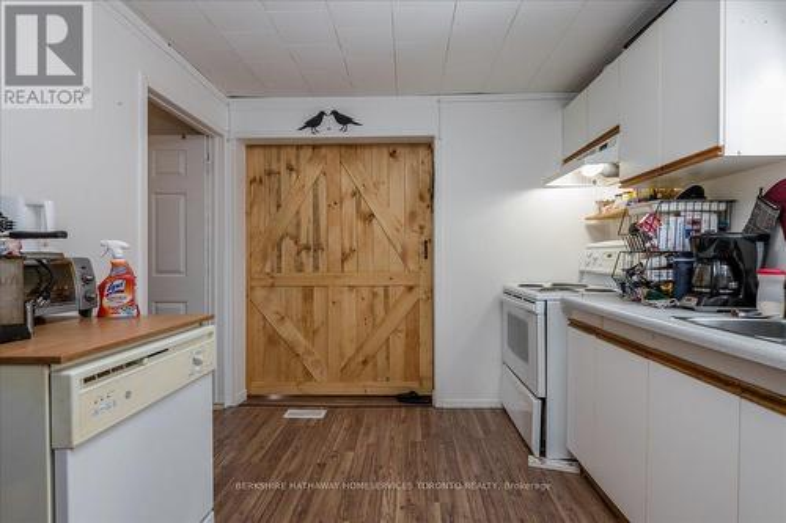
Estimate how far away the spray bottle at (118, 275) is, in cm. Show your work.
Endpoints: (118, 240), (118, 318)
Actual size ≈ 29.6 cm
Apparent size = 318 - 240 = 78 px
Focal length ≈ 450 px
Distance from the camera = focal length × actual size / apparent size = 450 × 29.6 / 78 = 170.8 cm
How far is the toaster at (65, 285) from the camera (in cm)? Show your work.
Endpoints: (24, 285), (97, 285)
Actual size ≈ 24.8 cm
Apparent size = 97 - 24 = 73 px
Distance from the camera = focal length × actual size / apparent size = 450 × 24.8 / 73 = 152.9 cm
